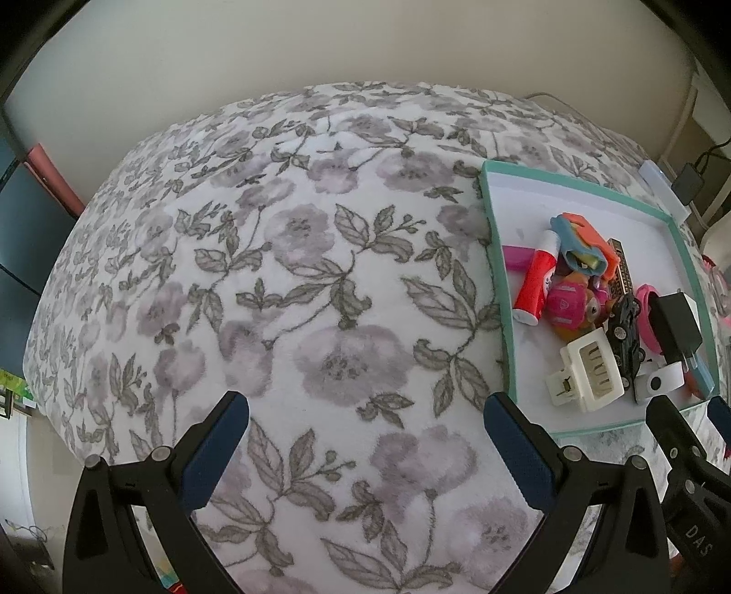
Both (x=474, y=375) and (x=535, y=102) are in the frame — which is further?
(x=535, y=102)

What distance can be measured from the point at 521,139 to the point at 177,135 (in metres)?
0.663

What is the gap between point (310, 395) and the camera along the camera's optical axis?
185 millimetres

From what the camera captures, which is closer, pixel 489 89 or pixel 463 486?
pixel 463 486

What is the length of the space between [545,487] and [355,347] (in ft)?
0.503

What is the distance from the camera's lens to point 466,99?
325mm

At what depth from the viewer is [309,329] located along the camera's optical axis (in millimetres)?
205

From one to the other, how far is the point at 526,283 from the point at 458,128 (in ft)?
0.782

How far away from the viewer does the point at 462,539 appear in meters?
0.131

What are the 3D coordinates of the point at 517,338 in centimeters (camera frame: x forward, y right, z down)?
(18.0, 11.0, 1.8)

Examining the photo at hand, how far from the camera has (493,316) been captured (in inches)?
7.55

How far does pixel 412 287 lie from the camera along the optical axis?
0.209m

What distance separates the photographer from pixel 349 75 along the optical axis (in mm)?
386

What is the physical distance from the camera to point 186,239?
0.265 m

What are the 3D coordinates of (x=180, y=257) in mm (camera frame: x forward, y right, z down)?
(254, -200, -61)

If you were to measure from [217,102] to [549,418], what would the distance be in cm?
78.3

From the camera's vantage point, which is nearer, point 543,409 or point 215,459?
point 215,459

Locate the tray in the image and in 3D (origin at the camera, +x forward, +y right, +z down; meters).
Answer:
[496,256], at (0.192, 0.099, -0.043)
